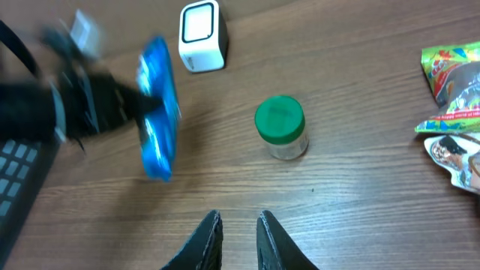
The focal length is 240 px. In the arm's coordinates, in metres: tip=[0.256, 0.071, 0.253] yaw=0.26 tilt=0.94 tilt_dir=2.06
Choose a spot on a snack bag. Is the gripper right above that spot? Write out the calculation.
Snack bag: pixel (451, 62)
Where the gripper would land: (299, 249)
Error right in the image ~ 0.226 m
Error up in the image ~ 0.219 m
Image right, in the arm's axes = (cos(yaw), sin(yaw)) = (cos(0.26), sin(0.26)) = (0.966, 0.257)
Image up, in the arm's axes = (-sin(yaw), cos(yaw)) = (-0.257, 0.966)
Move = error right * image right + error up * image up = 0.226 * (0.966, 0.257) + 0.219 * (-0.257, 0.966) = (0.162, 0.270) m
Target = tip + move = (0.256, 0.071) + (0.162, 0.270) = (0.418, 0.341) m
Distance to move = sqrt(0.162**2 + 0.270**2) = 0.315 m
Lined up (within 0.02 m)? 0.315 >= 0.02, so no
